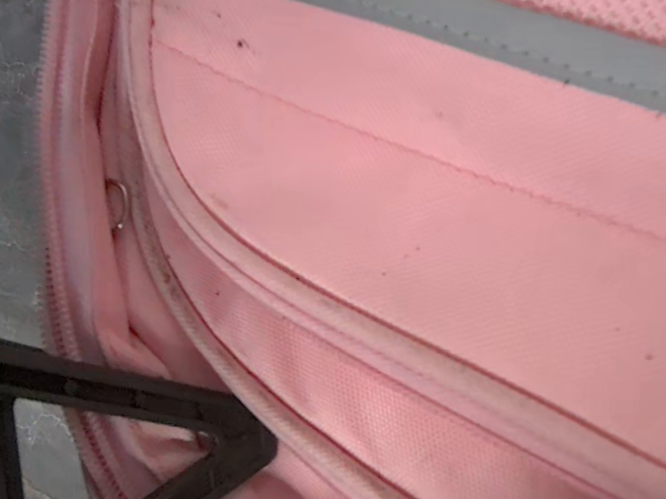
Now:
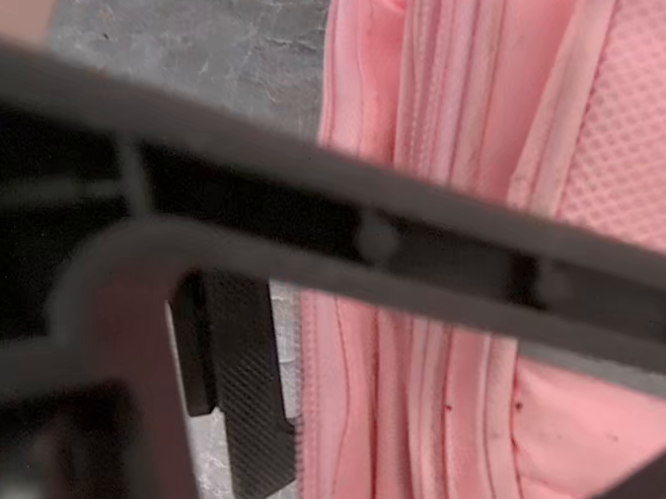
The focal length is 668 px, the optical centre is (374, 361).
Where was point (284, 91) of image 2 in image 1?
hidden
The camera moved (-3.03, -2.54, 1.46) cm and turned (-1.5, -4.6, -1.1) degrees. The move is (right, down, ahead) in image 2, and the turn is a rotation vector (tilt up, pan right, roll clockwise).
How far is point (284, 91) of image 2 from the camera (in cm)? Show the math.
Match in image 1: hidden, so can't triangulate
Depth ~ 26.0 cm
